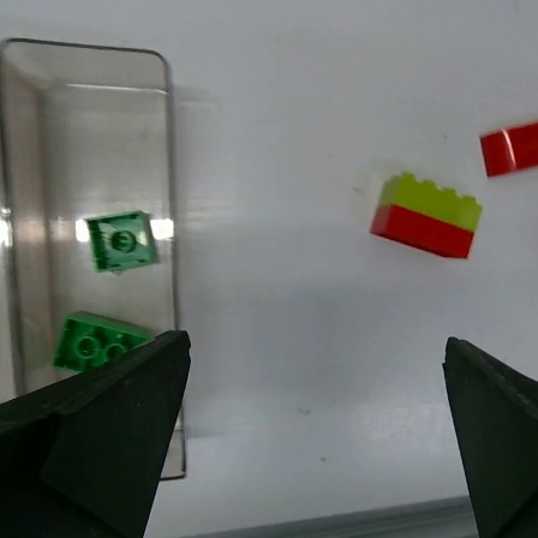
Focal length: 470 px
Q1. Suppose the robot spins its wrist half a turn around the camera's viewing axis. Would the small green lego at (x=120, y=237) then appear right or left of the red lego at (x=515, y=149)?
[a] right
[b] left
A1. a

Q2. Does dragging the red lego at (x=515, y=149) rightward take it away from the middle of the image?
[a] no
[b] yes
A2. b

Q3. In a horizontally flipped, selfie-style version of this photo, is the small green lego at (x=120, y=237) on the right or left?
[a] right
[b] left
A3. a

